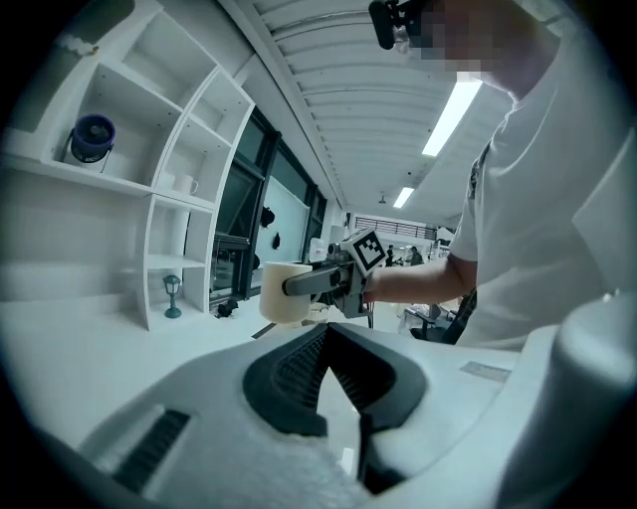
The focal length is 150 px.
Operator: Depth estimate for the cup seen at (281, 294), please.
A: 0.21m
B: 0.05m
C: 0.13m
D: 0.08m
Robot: A
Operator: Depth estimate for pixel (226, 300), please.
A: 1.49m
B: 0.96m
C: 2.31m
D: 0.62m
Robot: A
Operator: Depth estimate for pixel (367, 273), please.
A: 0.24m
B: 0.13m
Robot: A
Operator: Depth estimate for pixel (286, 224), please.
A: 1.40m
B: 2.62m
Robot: B
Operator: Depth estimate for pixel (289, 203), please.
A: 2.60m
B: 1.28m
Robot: A
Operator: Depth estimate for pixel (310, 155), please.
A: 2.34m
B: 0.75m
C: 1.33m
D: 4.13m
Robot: A
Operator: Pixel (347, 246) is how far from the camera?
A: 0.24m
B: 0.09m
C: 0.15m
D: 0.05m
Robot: A
